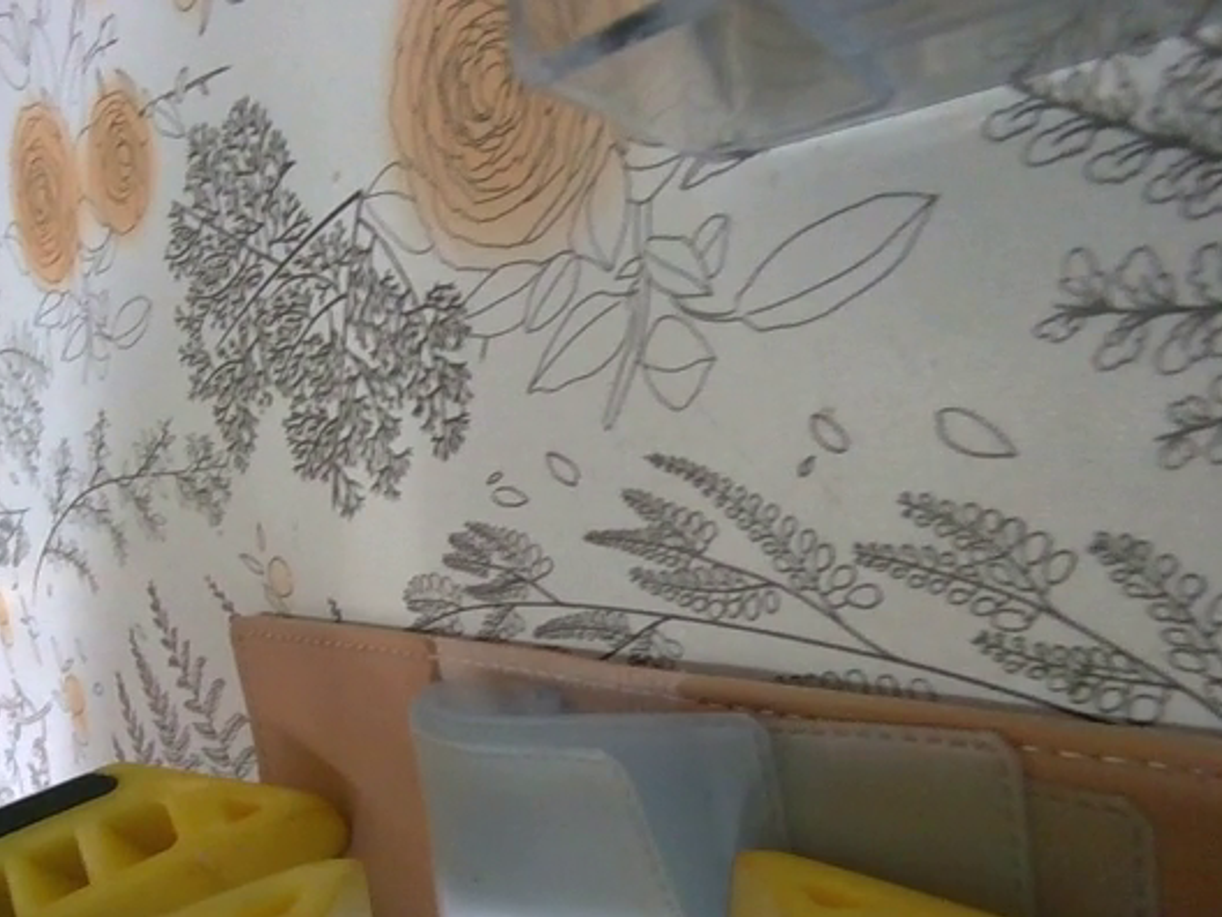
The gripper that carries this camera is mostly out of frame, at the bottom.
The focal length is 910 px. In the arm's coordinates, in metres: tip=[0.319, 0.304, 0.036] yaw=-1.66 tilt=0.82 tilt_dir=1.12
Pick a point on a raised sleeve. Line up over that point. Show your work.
Raised sleeve: pixel (579, 906)
Where the gripper would land: (649, 842)
Offset right in the picture ≈ -0.012 m
Offset up in the picture ≈ -0.013 m
Picture right, in the arm's axes = (cos(yaw), sin(yaw)) = (cos(-1.66), sin(-1.66)) = (-0.089, -0.996)
Picture up, in the arm's axes = (-sin(yaw), cos(yaw)) = (0.996, -0.089)
Move = offset right × picture right + offset up × picture up = -0.012 × (-0.089, -0.996) + (-0.013) × (0.996, -0.089) = (-0.012, 0.013) m
New position = tip + move = (0.319, 0.304) + (-0.012, 0.013) = (0.307, 0.317) m
Distance to move = √((-0.012)² + 0.013²) = 0.018 m
Lined up before the move (within 0.02 m)? 0.018 < 0.02, so yes
